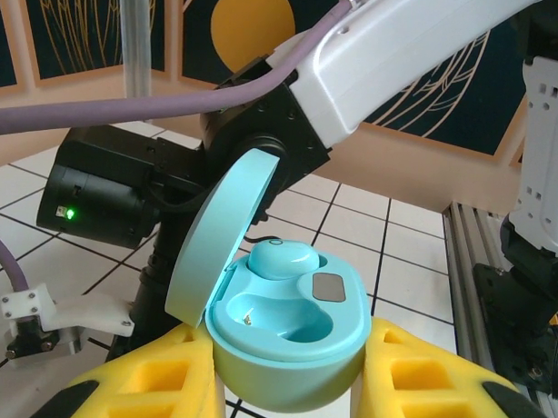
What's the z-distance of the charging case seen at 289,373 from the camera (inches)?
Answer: approximately 2.8in
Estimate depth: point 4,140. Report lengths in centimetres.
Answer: approximately 57.2cm
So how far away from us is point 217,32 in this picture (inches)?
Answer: approximately 28.7in
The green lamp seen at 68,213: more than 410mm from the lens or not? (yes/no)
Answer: no
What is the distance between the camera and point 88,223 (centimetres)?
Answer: approximately 20.8cm
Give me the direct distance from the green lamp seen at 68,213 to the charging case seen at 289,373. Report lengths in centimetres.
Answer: approximately 18.0cm
